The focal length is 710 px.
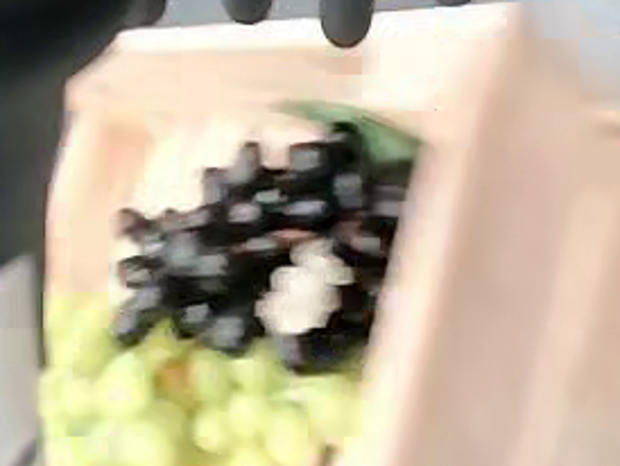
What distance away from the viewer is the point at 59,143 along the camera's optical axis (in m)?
0.070

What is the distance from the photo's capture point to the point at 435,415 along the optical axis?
19.8cm

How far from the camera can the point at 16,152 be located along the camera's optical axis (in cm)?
6.2

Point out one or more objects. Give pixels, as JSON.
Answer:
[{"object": "black grapes", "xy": [234, 259]}]

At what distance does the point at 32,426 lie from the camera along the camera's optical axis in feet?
0.278

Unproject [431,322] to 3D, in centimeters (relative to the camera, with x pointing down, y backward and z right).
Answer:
(2.3, -19.0, 3.1)

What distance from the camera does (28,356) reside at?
3.12 inches

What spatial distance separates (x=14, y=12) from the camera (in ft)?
0.175

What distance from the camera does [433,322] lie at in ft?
0.626

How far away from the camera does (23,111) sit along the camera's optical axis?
6.0 centimetres
